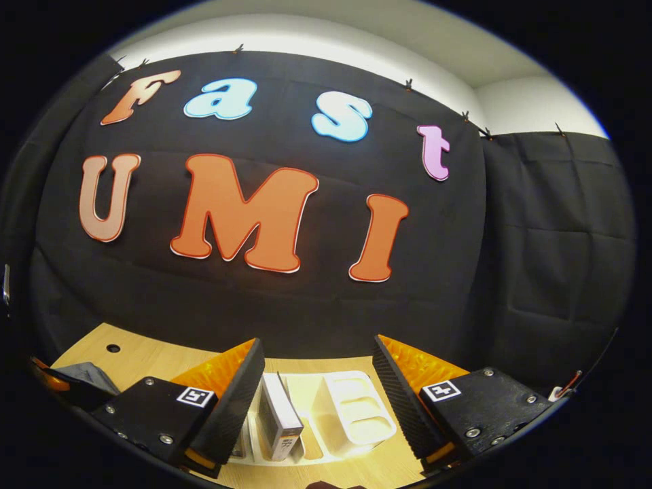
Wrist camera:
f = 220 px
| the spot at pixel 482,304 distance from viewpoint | 0.784 m. |
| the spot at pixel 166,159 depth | 0.431 m. |
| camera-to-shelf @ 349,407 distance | 0.291 m. |
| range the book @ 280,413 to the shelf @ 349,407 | 0.166 m. |
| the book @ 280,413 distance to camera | 0.196 m. |
